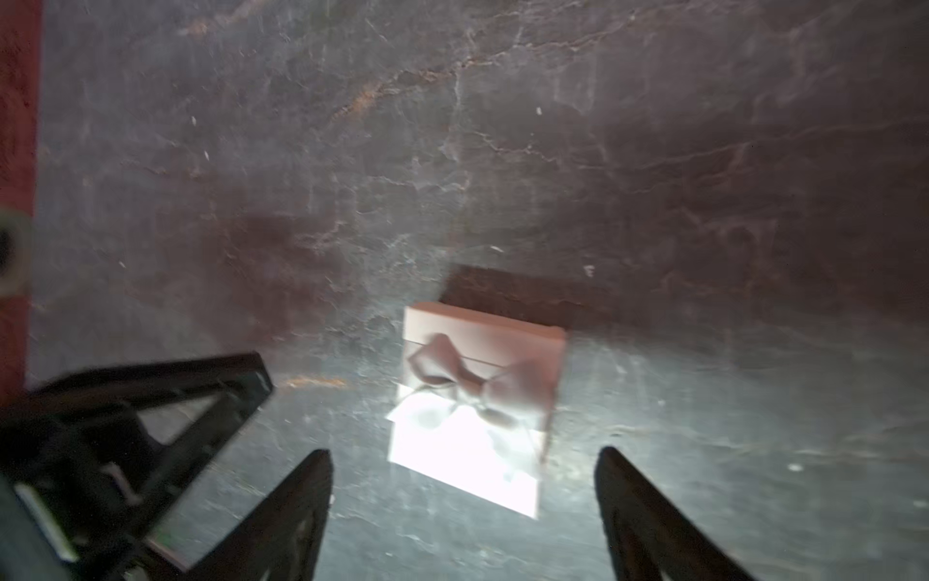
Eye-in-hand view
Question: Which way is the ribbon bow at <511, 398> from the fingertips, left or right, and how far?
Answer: Best guess: 21 mm to the right.

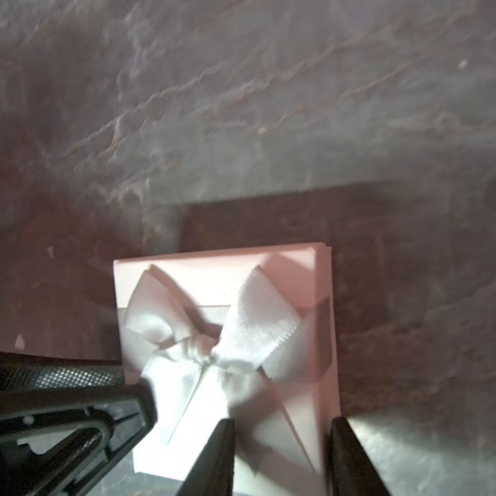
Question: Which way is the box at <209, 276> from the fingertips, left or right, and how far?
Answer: Best guess: 22 mm to the left.

